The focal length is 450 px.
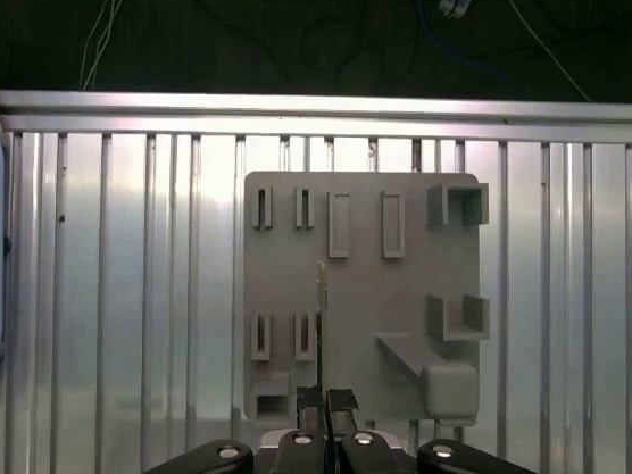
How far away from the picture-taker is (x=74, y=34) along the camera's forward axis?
3.988ft

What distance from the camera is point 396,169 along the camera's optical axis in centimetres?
40.8

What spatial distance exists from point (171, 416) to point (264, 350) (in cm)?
10.7

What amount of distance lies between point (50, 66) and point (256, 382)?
122.7cm

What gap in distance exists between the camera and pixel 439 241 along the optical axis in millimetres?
403

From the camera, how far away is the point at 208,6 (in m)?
1.23

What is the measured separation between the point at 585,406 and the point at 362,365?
0.687ft

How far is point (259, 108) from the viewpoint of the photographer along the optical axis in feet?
1.31

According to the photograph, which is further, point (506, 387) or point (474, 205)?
point (506, 387)

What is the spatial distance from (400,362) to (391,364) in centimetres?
8.0

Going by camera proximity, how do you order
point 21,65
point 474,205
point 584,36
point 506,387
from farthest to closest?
1. point 584,36
2. point 21,65
3. point 506,387
4. point 474,205

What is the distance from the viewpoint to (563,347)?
41.6cm

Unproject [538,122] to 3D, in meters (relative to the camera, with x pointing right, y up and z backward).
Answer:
(0.206, 0.107, -0.424)

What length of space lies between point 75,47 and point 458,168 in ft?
4.01

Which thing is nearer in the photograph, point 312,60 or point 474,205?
point 474,205

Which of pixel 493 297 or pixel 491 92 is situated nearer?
pixel 493 297

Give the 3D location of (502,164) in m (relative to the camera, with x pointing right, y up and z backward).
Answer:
(0.171, 0.067, -0.420)

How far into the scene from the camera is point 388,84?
1.25 metres

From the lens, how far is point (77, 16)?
1.22 m

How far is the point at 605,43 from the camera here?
4.294 feet

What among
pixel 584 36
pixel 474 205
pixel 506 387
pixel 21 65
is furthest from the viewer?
pixel 584 36

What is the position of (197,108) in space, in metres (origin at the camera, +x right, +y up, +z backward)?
(-0.106, 0.115, -0.397)

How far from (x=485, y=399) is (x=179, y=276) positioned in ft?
0.97
